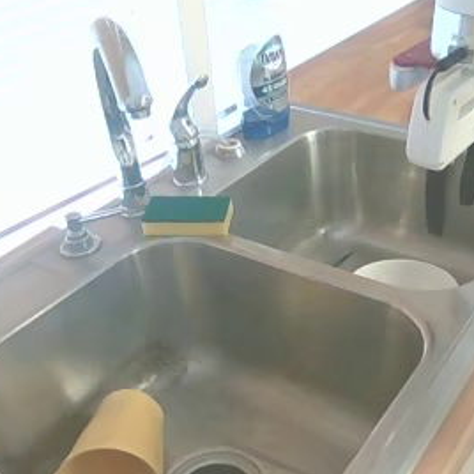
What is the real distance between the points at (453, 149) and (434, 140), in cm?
3.6
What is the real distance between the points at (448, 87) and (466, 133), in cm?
6.9
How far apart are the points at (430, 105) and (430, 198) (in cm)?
12.6
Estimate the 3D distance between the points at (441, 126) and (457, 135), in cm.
3.8
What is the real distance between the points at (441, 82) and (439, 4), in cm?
7.8
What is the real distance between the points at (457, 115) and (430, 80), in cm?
5.5
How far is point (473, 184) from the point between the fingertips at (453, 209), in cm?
4.1
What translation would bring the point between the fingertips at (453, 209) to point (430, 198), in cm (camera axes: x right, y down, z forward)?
-3.4, -0.8, -5.4
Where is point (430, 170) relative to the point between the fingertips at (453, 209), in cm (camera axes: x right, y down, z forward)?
-3.8, -3.4, -7.7
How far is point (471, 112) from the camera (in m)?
0.651
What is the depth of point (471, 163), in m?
0.763
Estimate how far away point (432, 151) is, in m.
0.620
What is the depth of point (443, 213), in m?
0.704
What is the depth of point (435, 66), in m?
0.593
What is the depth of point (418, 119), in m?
0.616
